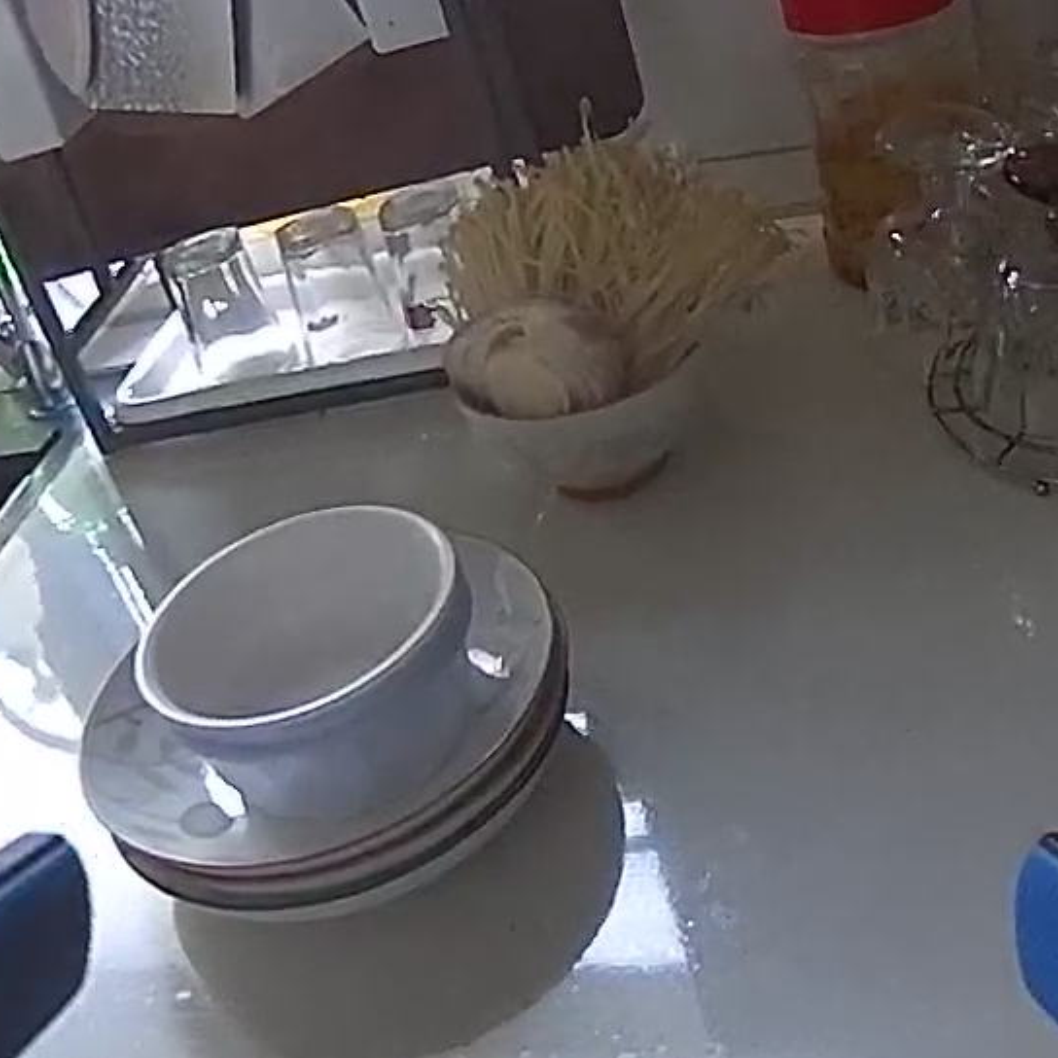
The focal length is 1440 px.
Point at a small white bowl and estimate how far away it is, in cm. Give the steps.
Location: (333, 741)
Edges: (219, 769), (444, 534)
Apparent span = √((444 - 219)² + (769 - 534)²) = 325 px
True span ≈ 11.1 cm
Distance = focal length × true span / apparent span = 1440 × 11.1 / 325 = 49.2 cm
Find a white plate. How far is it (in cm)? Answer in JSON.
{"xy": [148, 786], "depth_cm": 51.0}
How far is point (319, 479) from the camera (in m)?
0.739
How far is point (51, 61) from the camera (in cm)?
70.3
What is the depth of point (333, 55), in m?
0.704
